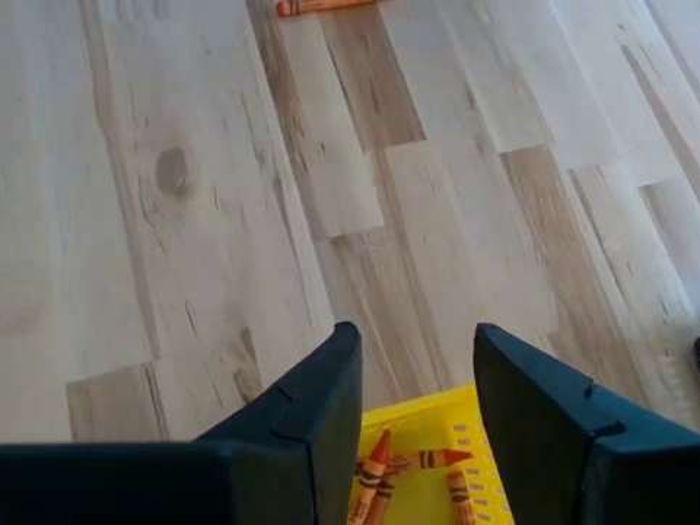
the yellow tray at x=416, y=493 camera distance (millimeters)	232
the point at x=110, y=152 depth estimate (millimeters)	270
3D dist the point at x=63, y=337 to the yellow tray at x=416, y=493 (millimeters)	189
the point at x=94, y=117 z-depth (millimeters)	275
